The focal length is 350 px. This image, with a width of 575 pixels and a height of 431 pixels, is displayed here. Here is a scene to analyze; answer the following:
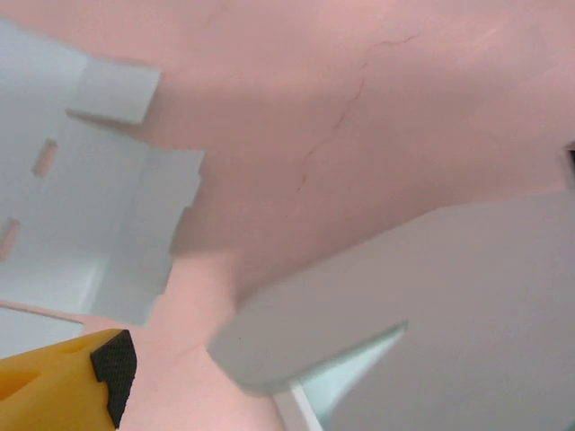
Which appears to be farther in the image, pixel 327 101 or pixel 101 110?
pixel 327 101

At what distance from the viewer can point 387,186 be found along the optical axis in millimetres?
275

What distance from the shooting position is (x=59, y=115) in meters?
0.193

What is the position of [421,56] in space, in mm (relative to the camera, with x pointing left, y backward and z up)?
(-124, -326, 148)

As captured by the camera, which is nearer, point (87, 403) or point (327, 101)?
point (87, 403)

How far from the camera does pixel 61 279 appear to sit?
0.580ft

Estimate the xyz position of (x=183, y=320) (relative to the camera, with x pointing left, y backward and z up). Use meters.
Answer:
(0.058, -0.196, -0.059)

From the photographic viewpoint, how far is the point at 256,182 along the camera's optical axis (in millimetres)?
232

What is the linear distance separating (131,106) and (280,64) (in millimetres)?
118

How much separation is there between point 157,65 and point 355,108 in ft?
0.486

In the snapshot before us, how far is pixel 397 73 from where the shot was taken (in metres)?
0.308

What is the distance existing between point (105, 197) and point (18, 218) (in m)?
0.041

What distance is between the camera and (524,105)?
0.375 metres

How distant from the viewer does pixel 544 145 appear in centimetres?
37.4

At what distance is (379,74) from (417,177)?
0.094 metres

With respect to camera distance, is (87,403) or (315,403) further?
(315,403)

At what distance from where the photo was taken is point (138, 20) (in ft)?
0.735
